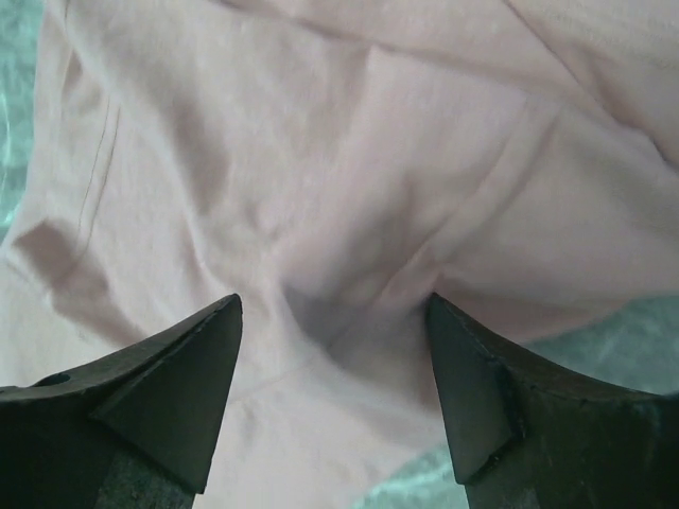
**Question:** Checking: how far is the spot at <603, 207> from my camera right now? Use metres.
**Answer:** 0.124 metres, roughly.

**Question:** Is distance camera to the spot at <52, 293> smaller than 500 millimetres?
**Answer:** Yes.

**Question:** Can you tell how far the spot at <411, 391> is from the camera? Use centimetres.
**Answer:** It's about 16.8 centimetres away.

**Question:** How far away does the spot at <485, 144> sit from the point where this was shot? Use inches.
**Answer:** 5.3 inches, roughly.

